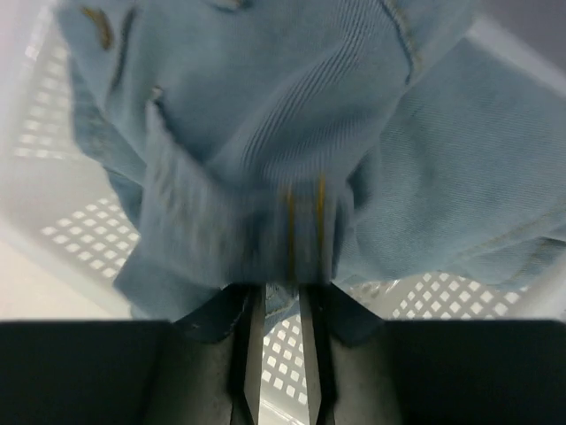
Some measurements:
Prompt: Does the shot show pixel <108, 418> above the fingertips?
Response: No.

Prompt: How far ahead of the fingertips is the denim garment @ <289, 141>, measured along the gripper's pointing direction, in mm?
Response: Along where the gripper points, the separation between its tips and the denim garment @ <289, 141> is 9 millimeters.

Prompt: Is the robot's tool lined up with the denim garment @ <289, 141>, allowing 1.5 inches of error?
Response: no

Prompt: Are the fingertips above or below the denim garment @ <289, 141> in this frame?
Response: The fingertips appear below the denim garment @ <289, 141> in the frame.

